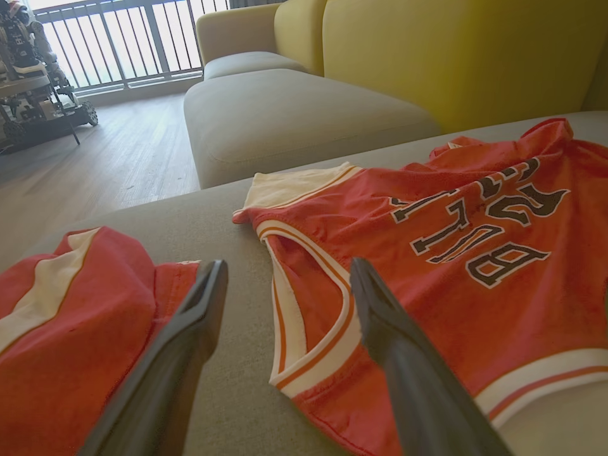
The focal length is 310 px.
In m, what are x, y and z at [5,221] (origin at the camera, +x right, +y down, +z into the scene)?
(-1.213, -0.022, 1.147)

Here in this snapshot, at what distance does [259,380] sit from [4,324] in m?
0.17

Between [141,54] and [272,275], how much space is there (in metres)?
3.40

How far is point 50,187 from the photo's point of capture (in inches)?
54.14

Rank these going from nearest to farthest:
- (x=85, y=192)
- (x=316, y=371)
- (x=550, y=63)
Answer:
(x=316, y=371), (x=550, y=63), (x=85, y=192)

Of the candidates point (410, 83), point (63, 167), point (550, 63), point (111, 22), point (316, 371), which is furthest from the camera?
point (111, 22)

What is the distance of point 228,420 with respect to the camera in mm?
175

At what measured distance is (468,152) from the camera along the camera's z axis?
337 millimetres

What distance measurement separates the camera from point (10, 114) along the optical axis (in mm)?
1954

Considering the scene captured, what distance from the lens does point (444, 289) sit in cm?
22.0

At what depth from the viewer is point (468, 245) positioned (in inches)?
9.87

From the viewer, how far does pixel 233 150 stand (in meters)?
0.65

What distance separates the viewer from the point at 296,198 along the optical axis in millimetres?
353

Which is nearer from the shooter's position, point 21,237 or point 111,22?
point 21,237

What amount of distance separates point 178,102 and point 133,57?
33.92 inches

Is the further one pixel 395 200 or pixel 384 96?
pixel 384 96

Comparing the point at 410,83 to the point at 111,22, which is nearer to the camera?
the point at 410,83

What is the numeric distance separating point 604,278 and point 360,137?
53.6 cm

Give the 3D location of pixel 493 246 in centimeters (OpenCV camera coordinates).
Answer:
(14.5, 1.4, 24.6)

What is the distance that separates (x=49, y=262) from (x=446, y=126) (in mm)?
787

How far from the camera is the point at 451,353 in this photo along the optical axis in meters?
0.19

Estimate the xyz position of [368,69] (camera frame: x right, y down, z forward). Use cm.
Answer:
(21.5, -52.7, 102.2)
